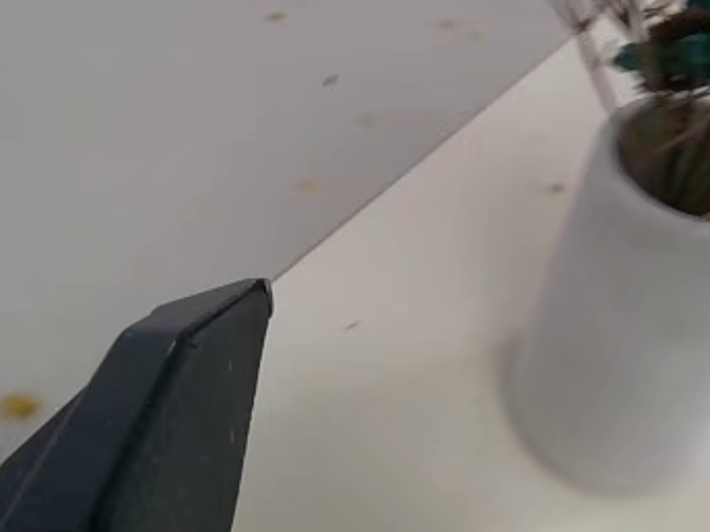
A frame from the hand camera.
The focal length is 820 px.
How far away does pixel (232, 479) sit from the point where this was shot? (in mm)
Roughly 91 mm from the viewpoint.
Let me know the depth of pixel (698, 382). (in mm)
The depth is 255 mm.
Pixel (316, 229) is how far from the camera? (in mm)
Its depth is about 388 mm.
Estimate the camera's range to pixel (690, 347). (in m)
Somewhere near 0.240 m.
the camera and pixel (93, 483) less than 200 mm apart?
Yep.
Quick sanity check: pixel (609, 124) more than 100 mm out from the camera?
Yep.
